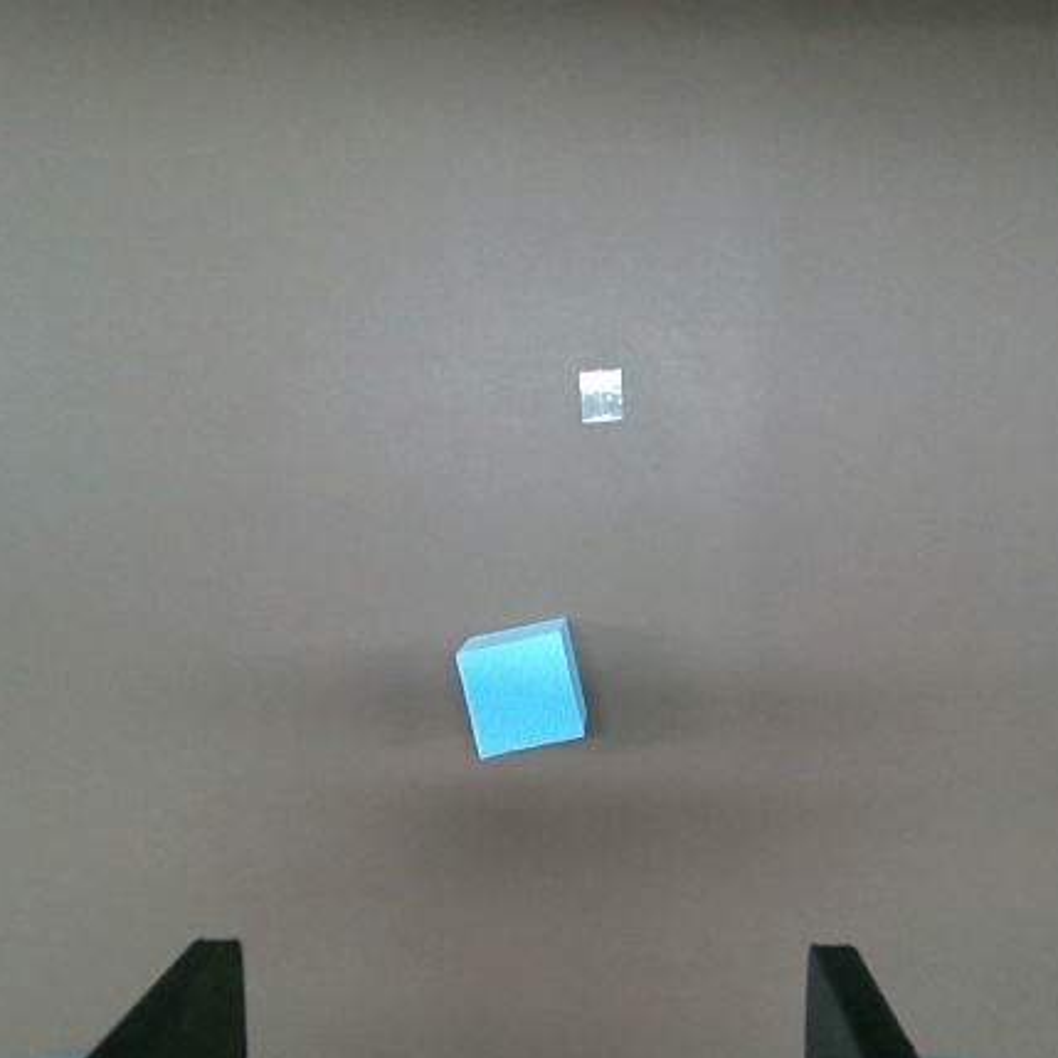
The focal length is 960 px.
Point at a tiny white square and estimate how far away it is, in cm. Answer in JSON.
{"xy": [600, 388], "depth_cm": 55.6}
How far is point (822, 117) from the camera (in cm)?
53.2
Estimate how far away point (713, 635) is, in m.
0.577
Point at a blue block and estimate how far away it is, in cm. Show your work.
Pixel: (519, 672)
Edges: (467, 700), (578, 676)
Span in the image = √((578 - 467)² + (700 - 676)²) = 114 px
True span ≈ 6.2 cm
Depth = focal length · true span / span in the image = 960 · 6.2 / 114 = 52.2 cm
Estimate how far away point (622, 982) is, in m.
0.610
